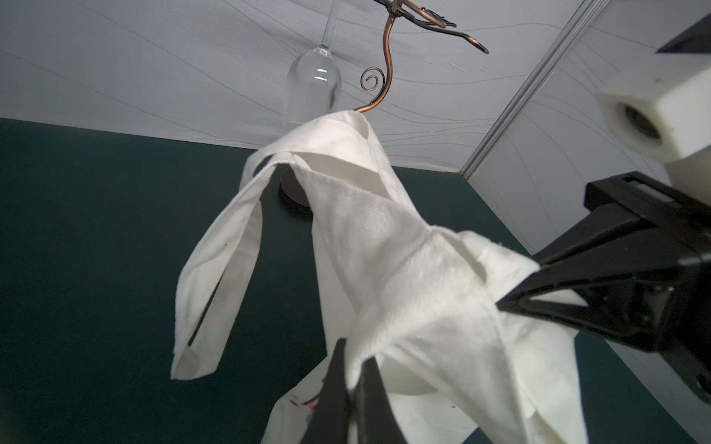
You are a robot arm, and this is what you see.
Looking at point 137,322 and point 137,174, the camera sits closer to point 137,322.
From where the picture was taken, point 352,380 is about 7 cm away.
Of point 142,53 and point 548,110, the one farther from the camera is point 548,110.
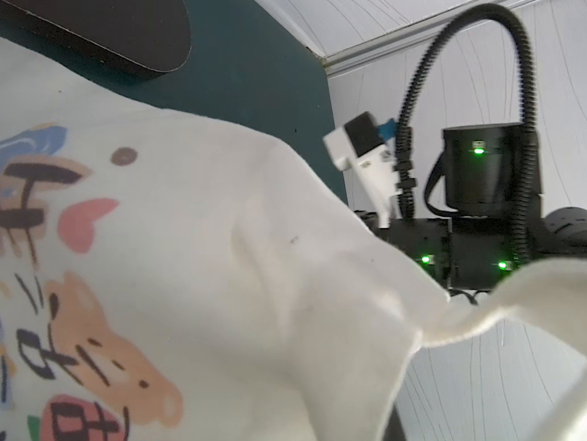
Looking at point 51,370 and point 260,97, the camera sits closer to point 51,370.
From where the picture was taken, point 91,67 is about 31 cm away.
Of point 66,64 and point 373,435, the one farther from the camera is point 66,64.
